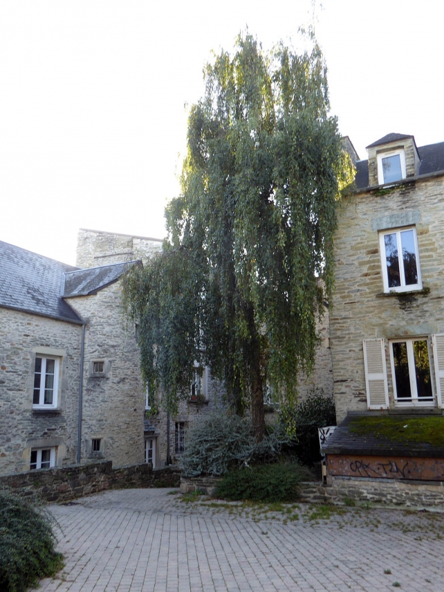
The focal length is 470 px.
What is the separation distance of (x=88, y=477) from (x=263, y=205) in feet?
22.9

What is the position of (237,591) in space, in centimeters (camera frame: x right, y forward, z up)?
(15, 427, -277)

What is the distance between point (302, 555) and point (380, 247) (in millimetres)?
7082

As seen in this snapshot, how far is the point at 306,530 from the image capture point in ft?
21.9

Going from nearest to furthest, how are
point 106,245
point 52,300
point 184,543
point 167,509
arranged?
point 184,543
point 167,509
point 52,300
point 106,245

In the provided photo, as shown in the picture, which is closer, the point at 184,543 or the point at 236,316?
the point at 184,543

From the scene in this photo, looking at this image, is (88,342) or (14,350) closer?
(14,350)

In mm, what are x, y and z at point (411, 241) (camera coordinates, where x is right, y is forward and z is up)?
(4173, 10288, 1181)

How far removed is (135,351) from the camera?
15.0 metres

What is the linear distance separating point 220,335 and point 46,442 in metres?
5.69

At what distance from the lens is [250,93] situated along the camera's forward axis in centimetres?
1030

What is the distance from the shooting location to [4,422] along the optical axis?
10895 mm

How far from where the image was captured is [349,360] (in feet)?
33.7

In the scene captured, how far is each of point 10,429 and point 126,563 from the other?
7.07m

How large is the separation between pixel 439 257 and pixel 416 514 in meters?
5.14

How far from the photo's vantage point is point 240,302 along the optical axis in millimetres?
9674

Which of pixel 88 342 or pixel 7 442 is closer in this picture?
pixel 7 442

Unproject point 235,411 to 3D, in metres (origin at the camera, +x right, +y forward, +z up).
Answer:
(0.31, 10.66, -2.67)

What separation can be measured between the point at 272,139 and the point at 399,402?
595 cm

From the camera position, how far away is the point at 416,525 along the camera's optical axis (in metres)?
6.76

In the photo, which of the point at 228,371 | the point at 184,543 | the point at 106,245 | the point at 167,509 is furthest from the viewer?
the point at 106,245

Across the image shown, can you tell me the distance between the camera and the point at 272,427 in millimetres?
10917

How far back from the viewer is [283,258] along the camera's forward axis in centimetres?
906
